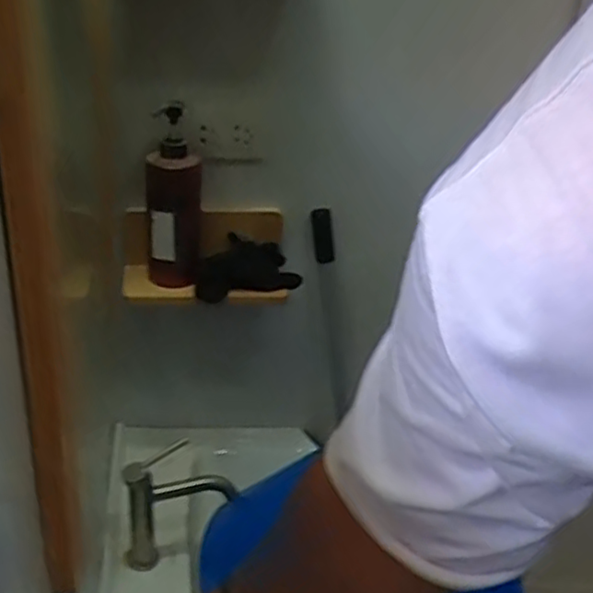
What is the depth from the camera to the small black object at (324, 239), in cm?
97.8
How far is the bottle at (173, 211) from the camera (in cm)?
89.4
